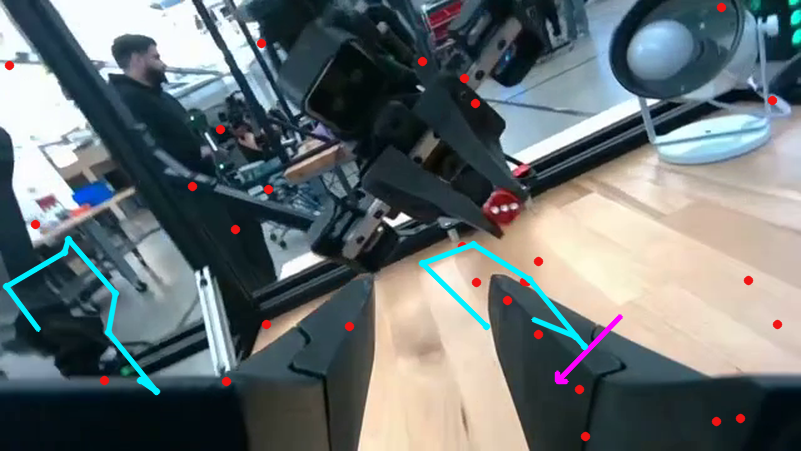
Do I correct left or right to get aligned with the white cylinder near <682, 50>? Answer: right
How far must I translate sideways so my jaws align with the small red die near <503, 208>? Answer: right 0.036m
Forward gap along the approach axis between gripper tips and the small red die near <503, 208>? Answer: 0.076m
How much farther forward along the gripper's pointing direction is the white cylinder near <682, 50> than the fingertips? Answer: 0.330m
